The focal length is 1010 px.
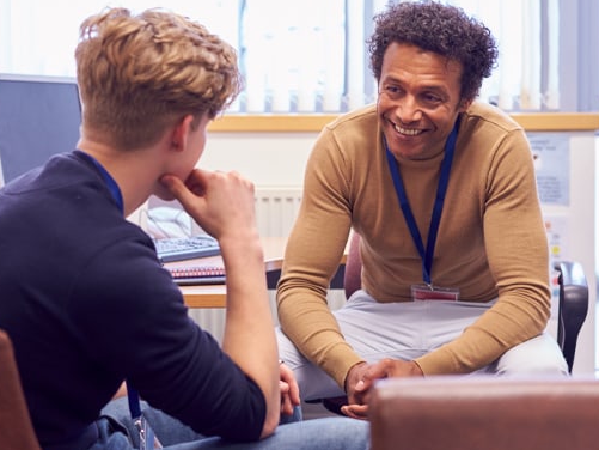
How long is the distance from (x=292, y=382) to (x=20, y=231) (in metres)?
0.56

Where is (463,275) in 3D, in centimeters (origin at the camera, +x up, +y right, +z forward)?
(-11, 35, 220)

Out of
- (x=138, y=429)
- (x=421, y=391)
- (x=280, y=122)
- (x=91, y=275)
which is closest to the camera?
(x=421, y=391)

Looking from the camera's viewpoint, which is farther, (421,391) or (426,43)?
(426,43)

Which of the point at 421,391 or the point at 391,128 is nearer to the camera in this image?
the point at 421,391

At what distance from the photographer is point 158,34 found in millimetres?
1302

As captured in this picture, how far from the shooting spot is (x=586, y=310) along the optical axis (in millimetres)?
2166

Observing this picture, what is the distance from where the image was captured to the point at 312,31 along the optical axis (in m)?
3.40

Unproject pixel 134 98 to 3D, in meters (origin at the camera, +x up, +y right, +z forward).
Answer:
(0.16, -0.21, 1.30)

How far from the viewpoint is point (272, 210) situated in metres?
3.41

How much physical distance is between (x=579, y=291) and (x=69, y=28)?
2.02 m

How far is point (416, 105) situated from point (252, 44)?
4.72 ft

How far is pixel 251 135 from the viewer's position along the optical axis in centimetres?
343

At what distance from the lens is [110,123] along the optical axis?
1.32m

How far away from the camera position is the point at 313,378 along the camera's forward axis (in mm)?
2110

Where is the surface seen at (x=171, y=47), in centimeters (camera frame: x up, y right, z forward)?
(23, -16, 130)

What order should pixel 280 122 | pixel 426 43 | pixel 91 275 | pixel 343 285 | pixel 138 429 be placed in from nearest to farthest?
pixel 91 275 → pixel 138 429 → pixel 426 43 → pixel 343 285 → pixel 280 122

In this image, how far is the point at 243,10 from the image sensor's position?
134 inches

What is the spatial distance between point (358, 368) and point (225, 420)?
2.47 feet

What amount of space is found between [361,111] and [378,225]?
268 millimetres

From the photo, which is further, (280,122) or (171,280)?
(280,122)

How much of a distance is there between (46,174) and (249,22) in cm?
224

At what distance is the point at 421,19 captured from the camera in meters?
2.11
